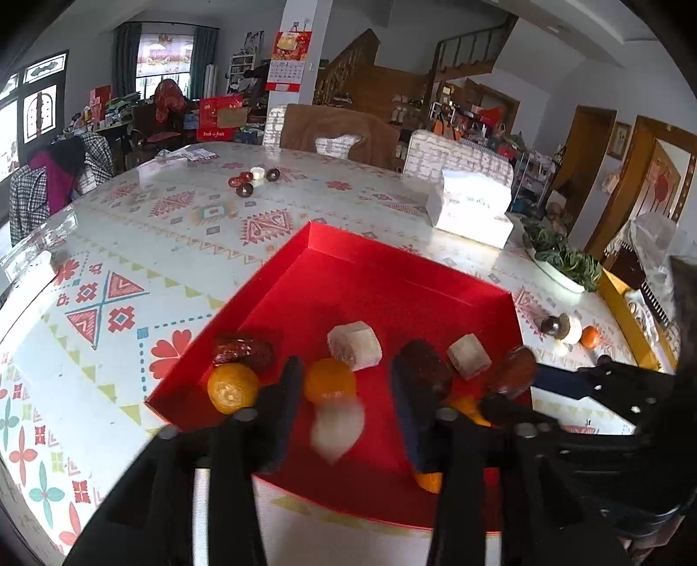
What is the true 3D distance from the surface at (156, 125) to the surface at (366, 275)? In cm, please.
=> 355.3 cm
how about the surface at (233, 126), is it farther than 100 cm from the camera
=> Yes
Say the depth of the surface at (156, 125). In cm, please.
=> 210.9 cm
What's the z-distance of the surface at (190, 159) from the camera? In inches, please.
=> 20.6 in
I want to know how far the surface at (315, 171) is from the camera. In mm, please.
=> 528 mm
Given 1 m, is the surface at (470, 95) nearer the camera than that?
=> No
